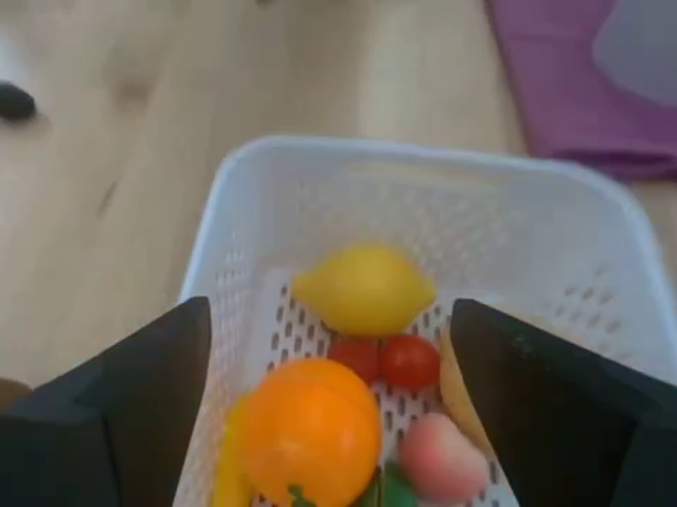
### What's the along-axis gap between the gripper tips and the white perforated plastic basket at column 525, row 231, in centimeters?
8.9 cm

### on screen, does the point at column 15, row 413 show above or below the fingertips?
Below

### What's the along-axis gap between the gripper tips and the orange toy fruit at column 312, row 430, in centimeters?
3.1 cm

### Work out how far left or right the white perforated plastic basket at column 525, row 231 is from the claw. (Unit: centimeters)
Right 9.4 cm

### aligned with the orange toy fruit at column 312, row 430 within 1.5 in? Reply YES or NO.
NO

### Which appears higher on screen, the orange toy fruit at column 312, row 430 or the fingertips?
The fingertips

